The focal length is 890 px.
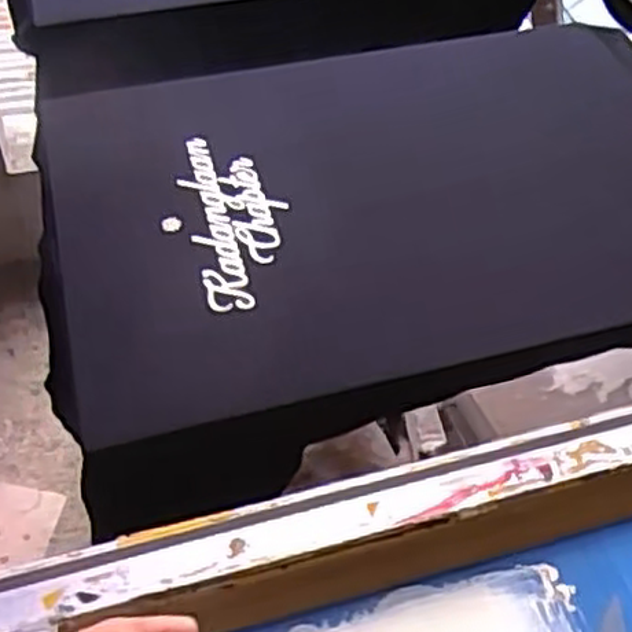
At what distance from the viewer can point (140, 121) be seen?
36.94 inches

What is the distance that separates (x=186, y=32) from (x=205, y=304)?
1.627 feet

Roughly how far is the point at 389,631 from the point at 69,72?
0.839 metres

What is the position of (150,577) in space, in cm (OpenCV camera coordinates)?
(-9.9, 15.5, 55.8)

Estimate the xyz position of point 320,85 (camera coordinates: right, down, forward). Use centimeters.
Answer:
(0.6, -25.9, 97.1)

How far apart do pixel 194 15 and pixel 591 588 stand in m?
0.777

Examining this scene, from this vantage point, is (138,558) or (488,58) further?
(488,58)

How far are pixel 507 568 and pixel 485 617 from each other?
36 mm

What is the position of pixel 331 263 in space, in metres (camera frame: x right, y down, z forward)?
(0.014, -0.048, 0.778)

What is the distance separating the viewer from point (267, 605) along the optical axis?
1.880 feet

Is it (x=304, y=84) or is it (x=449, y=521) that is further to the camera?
(x=304, y=84)

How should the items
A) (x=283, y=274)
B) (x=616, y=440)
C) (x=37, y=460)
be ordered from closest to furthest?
1. (x=616, y=440)
2. (x=283, y=274)
3. (x=37, y=460)

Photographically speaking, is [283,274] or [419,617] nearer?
[419,617]

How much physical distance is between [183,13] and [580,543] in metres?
0.763

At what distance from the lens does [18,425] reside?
167.8cm

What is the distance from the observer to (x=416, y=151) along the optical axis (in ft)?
3.482

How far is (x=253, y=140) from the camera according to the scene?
39.49 inches

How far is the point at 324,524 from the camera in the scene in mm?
582

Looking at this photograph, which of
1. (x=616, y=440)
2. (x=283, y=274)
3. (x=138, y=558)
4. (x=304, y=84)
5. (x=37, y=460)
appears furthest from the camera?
(x=37, y=460)

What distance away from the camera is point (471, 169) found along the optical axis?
106.9 cm

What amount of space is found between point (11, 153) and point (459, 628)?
144.8cm

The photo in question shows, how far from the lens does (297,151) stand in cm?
103.1

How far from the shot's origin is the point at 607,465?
0.616 m
